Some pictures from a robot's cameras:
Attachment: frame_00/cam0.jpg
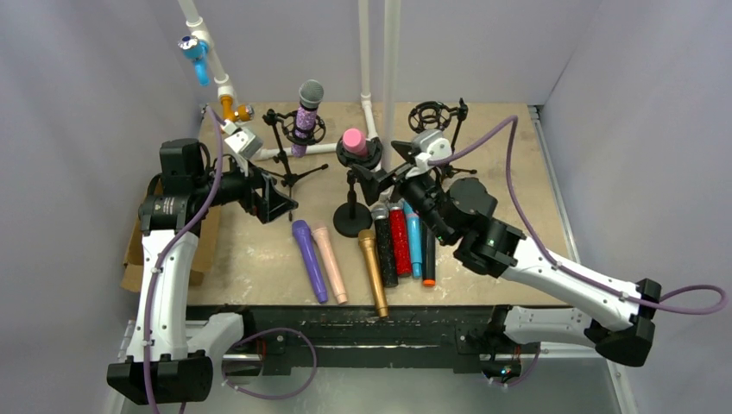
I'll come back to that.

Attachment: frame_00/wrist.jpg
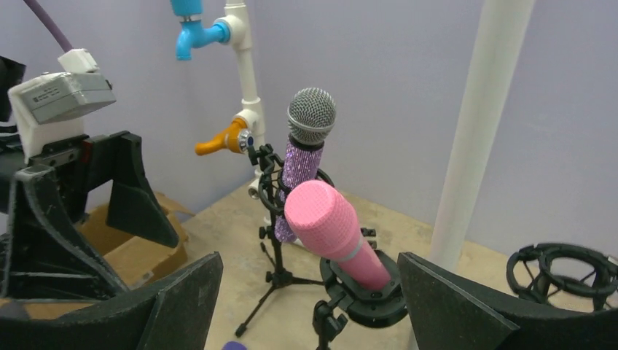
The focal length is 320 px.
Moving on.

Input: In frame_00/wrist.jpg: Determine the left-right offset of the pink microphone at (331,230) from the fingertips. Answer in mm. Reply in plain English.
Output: 14 millimeters to the right or so.
